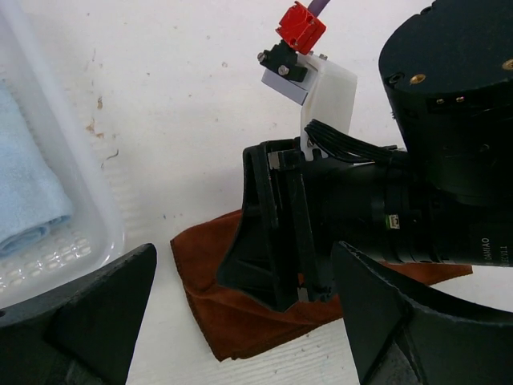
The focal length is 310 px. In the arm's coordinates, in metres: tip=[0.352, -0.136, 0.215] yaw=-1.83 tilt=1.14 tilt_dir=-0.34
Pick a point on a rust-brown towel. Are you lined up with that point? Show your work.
Rust-brown towel: pixel (239, 329)
Going straight down, the gripper lands at: (226, 261)
Error right in the image ≈ 0.026 m
Error up in the image ≈ -0.057 m
Image right, in the arm's axes = (cos(yaw), sin(yaw)) = (cos(-1.83), sin(-1.83)) = (-0.256, -0.967)
Image up, in the arm's axes = (-sin(yaw), cos(yaw)) = (0.967, -0.256)
Move = error right * image right + error up * image up = 0.026 * (-0.256, -0.967) + (-0.057) * (0.967, -0.256) = (-0.062, -0.011) m
New position = tip + move = (0.352, -0.136) + (-0.062, -0.011) = (0.290, -0.147) m
Distance to move = sqrt((-0.062)^2 + (-0.011)^2) = 0.063 m
Lined up (within 0.02 m)? 0.063 >= 0.02, so no
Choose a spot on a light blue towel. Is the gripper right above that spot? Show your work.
Light blue towel: pixel (34, 202)
Going straight down, the gripper lands at: (226, 261)
Error right in the image ≈ -0.158 m
Error up in the image ≈ 0.050 m
Image right, in the arm's axes = (cos(yaw), sin(yaw)) = (cos(-1.83), sin(-1.83)) = (-0.256, -0.967)
Image up, in the arm's axes = (-sin(yaw), cos(yaw)) = (0.967, -0.256)
Move = error right * image right + error up * image up = -0.158 * (-0.256, -0.967) + 0.050 * (0.967, -0.256) = (0.089, 0.140) m
New position = tip + move = (0.352, -0.136) + (0.089, 0.140) = (0.441, 0.004) m
Distance to move = sqrt(0.089^2 + 0.140^2) = 0.166 m
Lined up (within 0.02 m)? 0.166 >= 0.02, so no
